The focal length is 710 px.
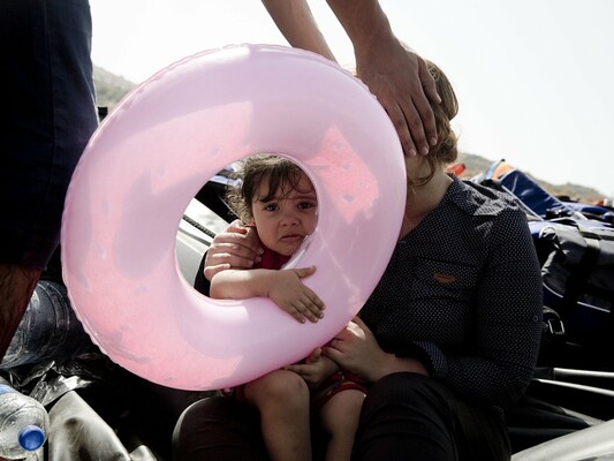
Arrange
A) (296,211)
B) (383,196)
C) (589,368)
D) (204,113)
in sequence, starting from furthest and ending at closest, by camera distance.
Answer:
(589,368) > (296,211) > (383,196) > (204,113)

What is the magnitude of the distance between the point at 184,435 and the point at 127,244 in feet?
1.48

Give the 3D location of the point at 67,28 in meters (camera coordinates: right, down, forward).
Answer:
(-0.38, -0.32, 1.11)

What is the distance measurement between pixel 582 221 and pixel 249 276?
1.58 metres

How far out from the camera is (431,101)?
4.34 feet

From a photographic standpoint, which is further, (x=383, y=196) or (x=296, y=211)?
(x=296, y=211)

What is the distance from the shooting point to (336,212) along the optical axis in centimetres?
130

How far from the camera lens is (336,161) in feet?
4.00

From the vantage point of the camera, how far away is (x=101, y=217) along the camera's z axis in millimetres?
993

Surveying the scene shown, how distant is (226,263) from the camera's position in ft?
4.73

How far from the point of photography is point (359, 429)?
3.83ft

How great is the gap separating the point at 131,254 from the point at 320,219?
42cm

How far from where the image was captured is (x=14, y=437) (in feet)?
4.92

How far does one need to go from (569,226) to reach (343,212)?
4.35ft

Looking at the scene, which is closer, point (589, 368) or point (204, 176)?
point (204, 176)

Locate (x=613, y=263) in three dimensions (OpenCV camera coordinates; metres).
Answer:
(0.96, 0.10, 2.23)

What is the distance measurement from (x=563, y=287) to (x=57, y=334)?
156 centimetres

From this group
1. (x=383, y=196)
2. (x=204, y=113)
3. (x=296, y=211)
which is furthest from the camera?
(x=296, y=211)

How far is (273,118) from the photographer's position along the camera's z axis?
1096 mm

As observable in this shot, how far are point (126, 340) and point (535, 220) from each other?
5.87 feet

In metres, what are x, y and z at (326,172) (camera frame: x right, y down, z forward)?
(0.03, -0.10, 1.24)

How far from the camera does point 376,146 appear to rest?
3.92 feet

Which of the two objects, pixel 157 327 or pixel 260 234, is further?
pixel 260 234
